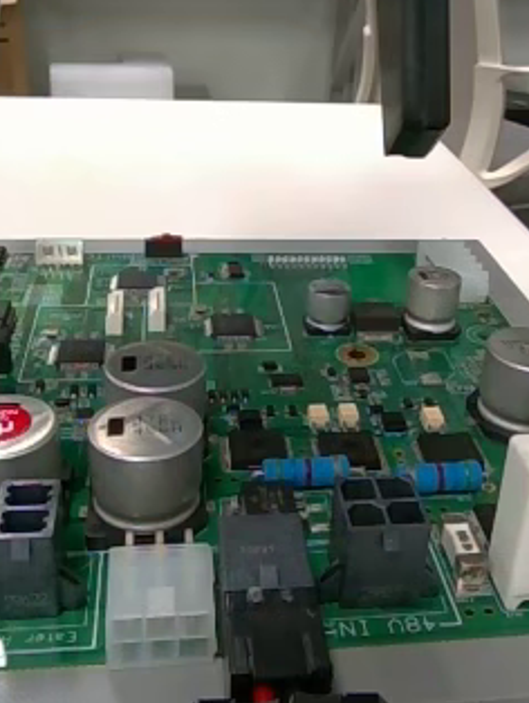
How far away does the black header at pixel column 265, row 545 sit from the point where this was shot? [inches]
4.8 inches

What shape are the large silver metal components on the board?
They are short, upright cylinders.

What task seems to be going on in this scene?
Working on electronics, perhaps plugging in a connector

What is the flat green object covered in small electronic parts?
A circuit board

